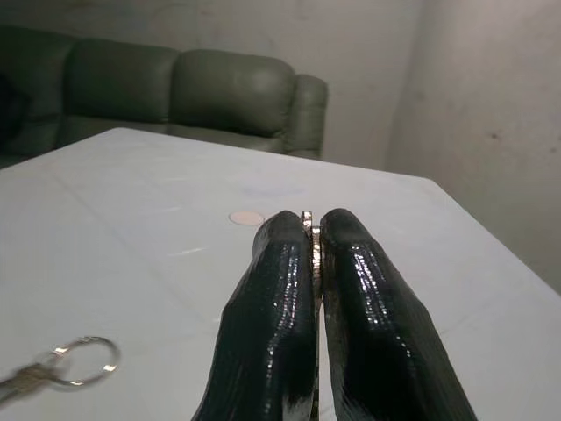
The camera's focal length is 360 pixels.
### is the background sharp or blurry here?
the background is soft and a bit blurry, and the light is fairly dim.

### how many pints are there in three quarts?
there are six pints in three quarts.

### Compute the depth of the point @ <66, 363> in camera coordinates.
Its depth is about 22.1 cm.

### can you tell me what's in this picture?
a dark gripper points out over a white table with a metal ring on it, and there's a dark green couch against a plain wall behind.

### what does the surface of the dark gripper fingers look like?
glossy with bright, bumpy highlights

